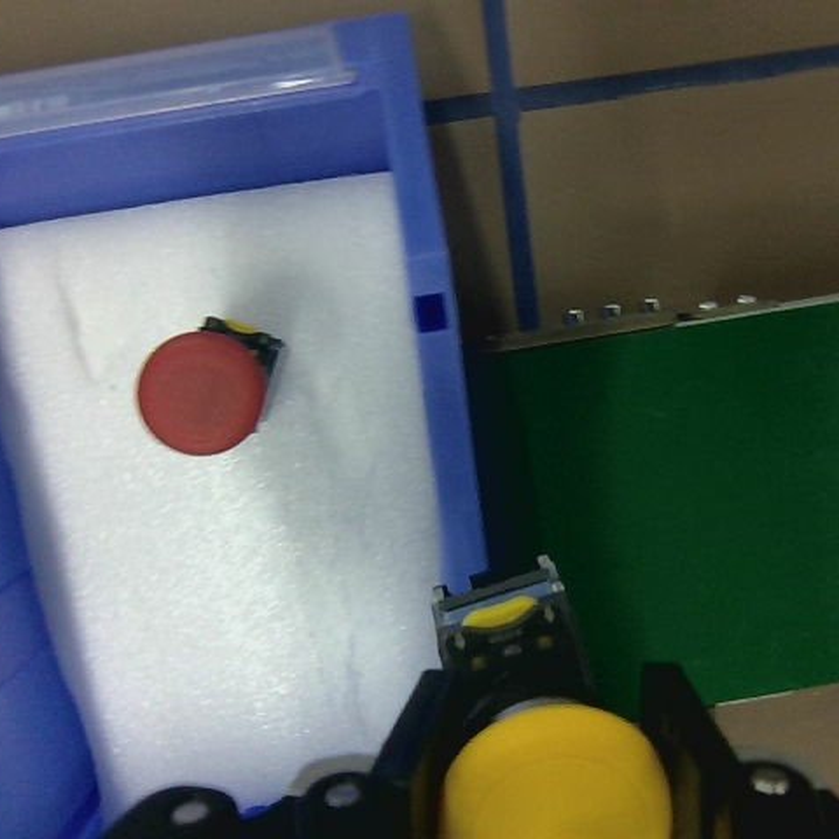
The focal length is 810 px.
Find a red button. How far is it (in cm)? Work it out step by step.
Pixel: (201, 394)
Endpoints: (142, 368), (265, 403)
Size in pixels = √((265 − 142)² + (403 − 368)²) = 128 px
Actual size ≈ 3.8 cm
Depth = focal length × actual size ÷ size in pixels = 810 × 3.8 ÷ 128 = 24.0 cm
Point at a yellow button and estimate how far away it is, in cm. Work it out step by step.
Pixel: (556, 789)
Endpoints: (450, 769), (663, 769)
Size in pixels = 663 − 450 = 213 px
Actual size ≈ 3.5 cm
Depth = focal length × actual size ÷ size in pixels = 810 × 3.5 ÷ 213 = 13.3 cm
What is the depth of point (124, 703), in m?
0.337
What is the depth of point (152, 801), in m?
0.108
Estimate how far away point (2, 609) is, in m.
0.308
